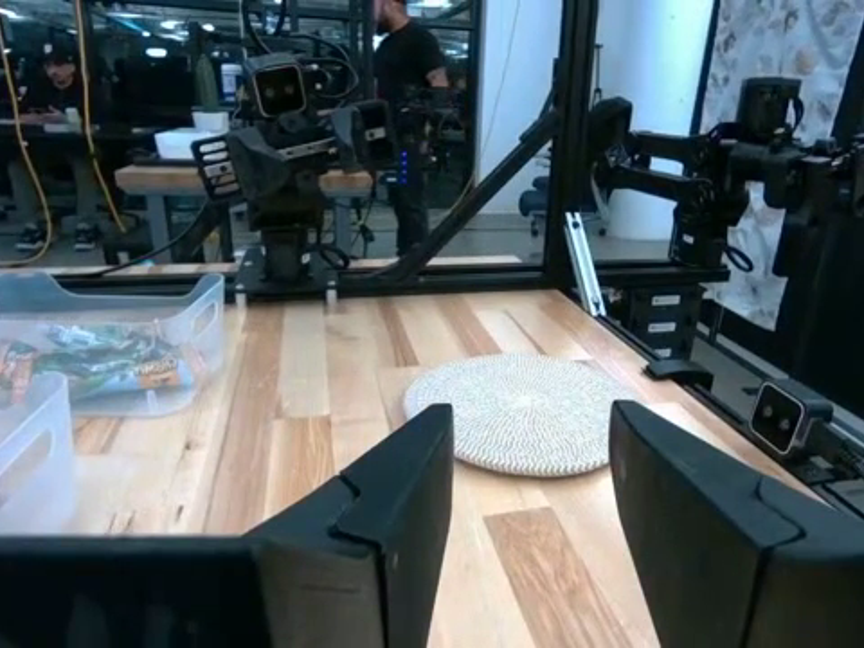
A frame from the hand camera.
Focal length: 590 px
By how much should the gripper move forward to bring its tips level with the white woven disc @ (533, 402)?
34.9 cm
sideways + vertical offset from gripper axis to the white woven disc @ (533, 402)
right 3.1 cm / down 17.2 cm
